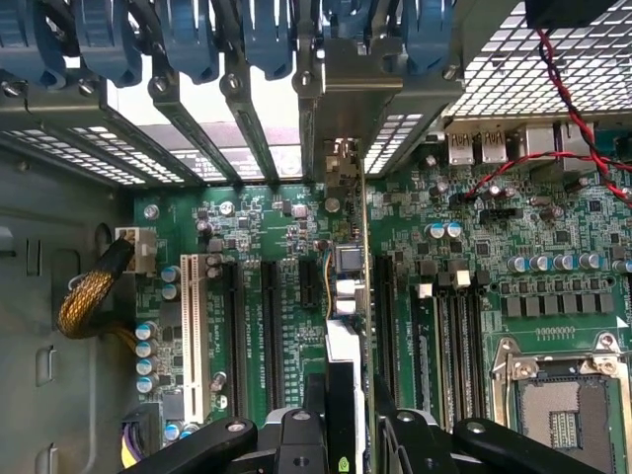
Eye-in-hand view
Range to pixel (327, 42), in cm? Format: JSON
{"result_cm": 10.6}
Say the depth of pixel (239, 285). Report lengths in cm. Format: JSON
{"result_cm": 21.1}
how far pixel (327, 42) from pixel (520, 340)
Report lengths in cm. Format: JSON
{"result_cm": 18.8}
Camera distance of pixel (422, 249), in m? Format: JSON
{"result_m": 0.215}
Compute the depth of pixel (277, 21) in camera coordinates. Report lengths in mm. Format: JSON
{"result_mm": 94}
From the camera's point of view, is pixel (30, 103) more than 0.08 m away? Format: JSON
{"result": true}
